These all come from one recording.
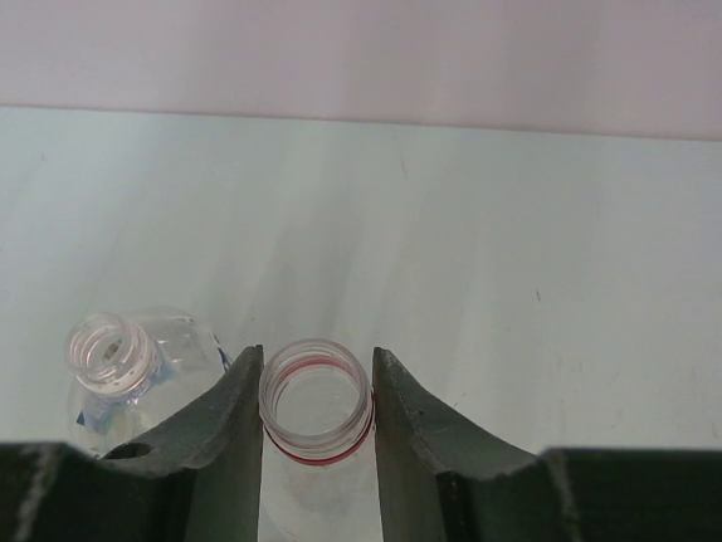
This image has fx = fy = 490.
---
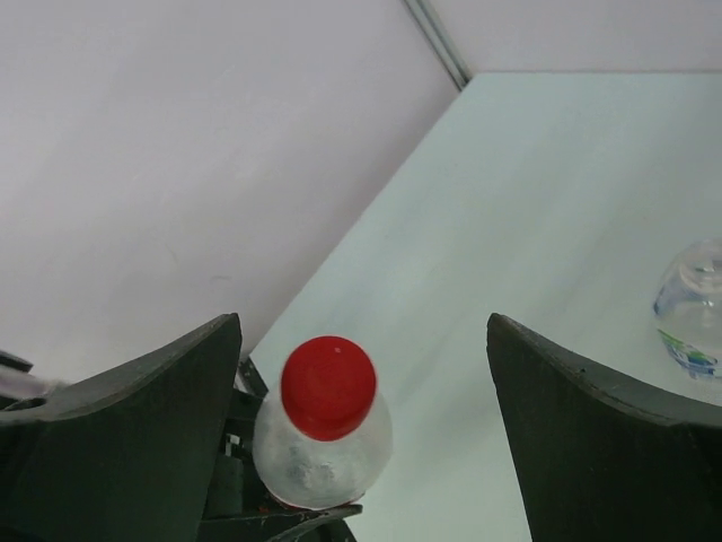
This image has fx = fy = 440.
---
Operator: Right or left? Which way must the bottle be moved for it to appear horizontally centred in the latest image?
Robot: left
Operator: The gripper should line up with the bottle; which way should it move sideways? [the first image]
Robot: left
